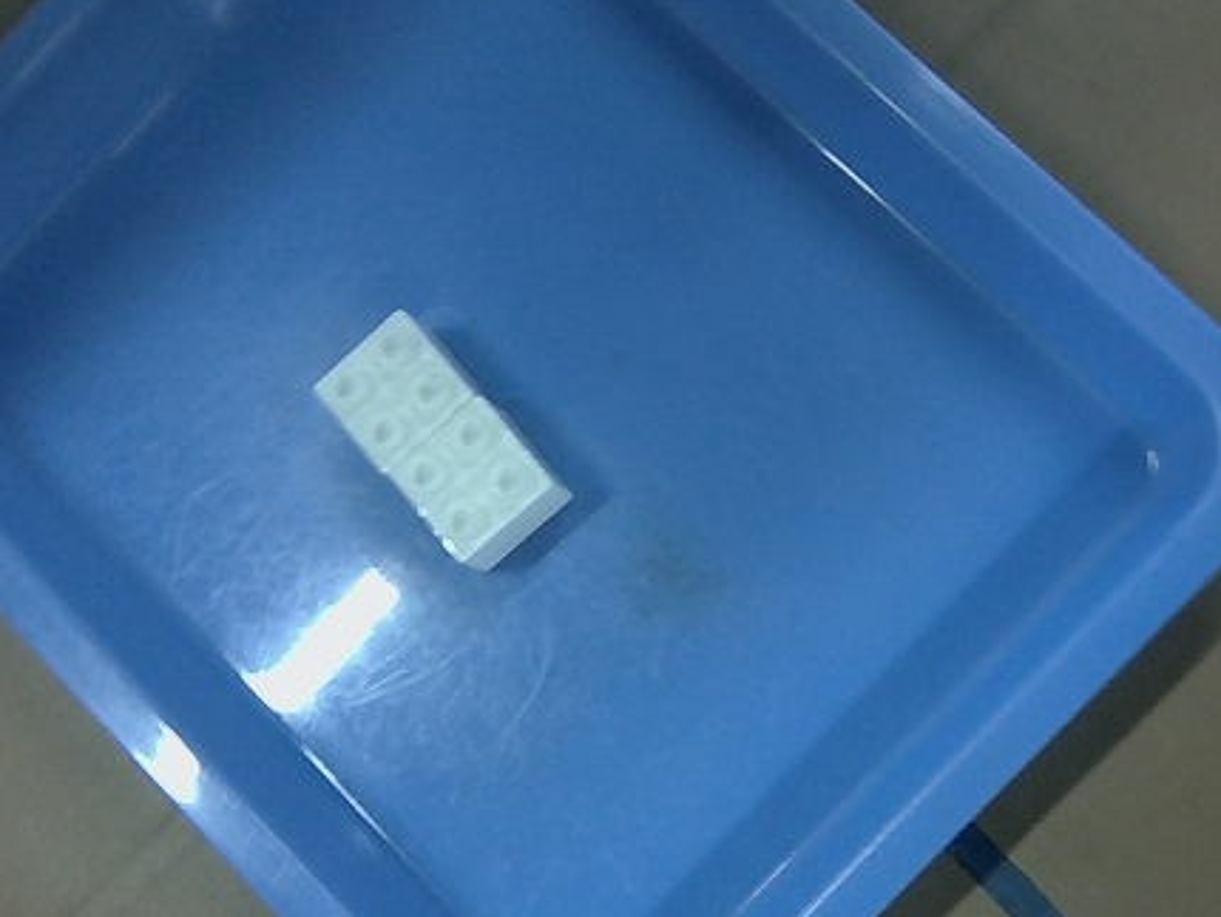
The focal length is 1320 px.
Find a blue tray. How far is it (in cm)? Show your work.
Location: (904, 452)
Opposite edges: (153, 771), (880, 32)
Apparent span = √((880 - 153)² + (771 - 32)²) = 1037 px
Real span ≈ 26.4 cm
Distance from the camera = focal length × real span / apparent span = 1320 × 26.4 / 1037 = 33.6 cm
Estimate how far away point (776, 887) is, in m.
0.34
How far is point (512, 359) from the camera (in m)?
0.37
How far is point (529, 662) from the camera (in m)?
0.36
